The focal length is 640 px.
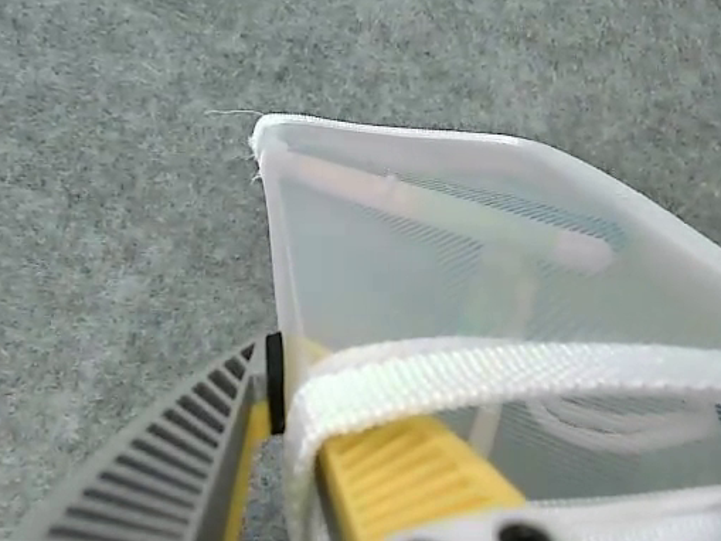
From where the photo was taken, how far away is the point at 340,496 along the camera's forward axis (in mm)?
91

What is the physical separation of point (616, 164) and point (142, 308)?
0.749 feet

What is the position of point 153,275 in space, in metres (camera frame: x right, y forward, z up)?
(-0.087, 0.268, -0.002)

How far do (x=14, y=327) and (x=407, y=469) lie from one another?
0.721ft

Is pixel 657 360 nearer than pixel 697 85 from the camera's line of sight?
Yes

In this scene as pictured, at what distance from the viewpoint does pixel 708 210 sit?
0.323 m

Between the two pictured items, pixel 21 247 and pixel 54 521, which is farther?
pixel 21 247

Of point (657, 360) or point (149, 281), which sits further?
point (149, 281)

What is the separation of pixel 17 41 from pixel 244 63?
0.302ft

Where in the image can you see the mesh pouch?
[458, 275]

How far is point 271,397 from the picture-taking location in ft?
0.390

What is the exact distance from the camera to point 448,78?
29.4cm

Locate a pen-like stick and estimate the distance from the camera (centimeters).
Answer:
[458,211], 27.8 centimeters

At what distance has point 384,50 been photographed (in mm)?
287

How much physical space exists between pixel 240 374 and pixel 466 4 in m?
0.237

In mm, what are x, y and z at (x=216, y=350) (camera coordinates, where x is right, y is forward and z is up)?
(-62, 274, -34)

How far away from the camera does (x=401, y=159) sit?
28.0 cm

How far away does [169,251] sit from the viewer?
269mm

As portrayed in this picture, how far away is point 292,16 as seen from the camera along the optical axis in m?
0.278
